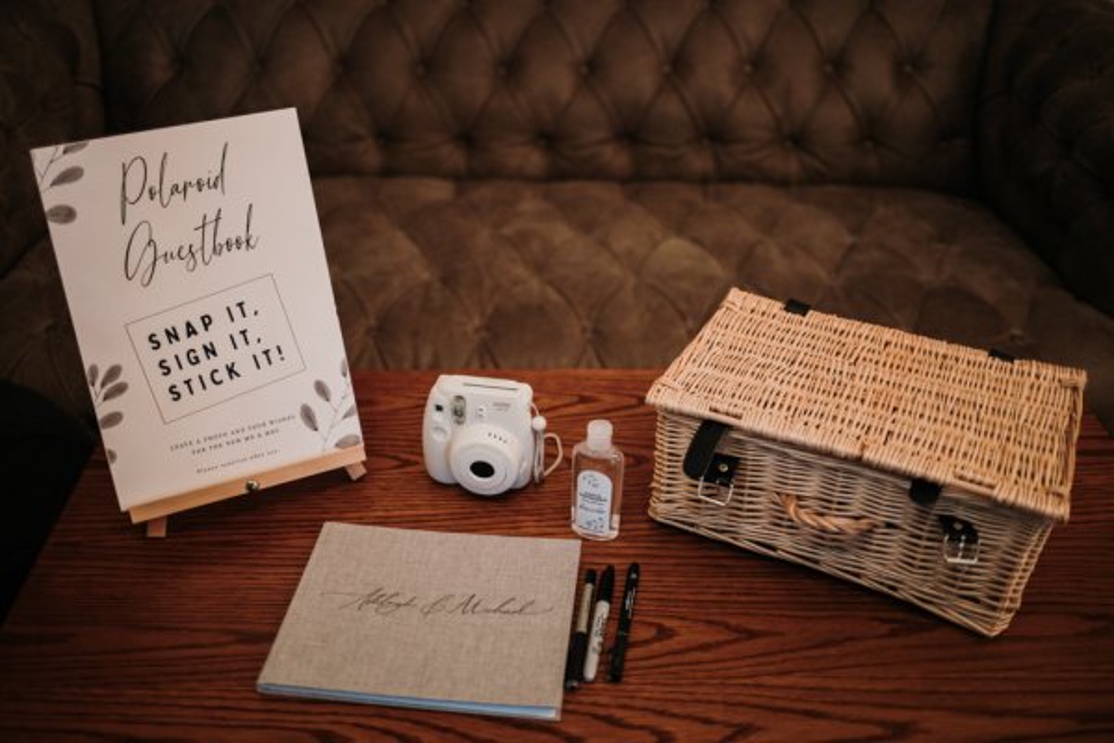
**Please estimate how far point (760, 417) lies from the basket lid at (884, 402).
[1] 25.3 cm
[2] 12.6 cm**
2

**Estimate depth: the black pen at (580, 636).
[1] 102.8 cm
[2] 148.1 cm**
1

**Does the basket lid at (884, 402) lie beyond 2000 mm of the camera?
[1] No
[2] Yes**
1

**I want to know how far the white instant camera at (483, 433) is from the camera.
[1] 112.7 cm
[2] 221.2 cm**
1

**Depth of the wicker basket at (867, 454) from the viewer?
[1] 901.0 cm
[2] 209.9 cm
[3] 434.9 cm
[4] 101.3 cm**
4

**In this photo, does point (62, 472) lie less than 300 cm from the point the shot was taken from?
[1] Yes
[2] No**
1

